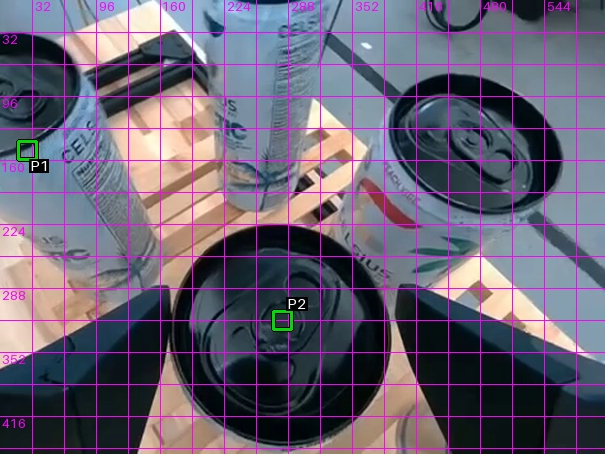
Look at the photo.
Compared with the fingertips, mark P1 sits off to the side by 80 mm to the left.
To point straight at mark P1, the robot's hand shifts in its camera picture up.
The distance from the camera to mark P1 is 126 mm.
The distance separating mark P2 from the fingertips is 8 mm.
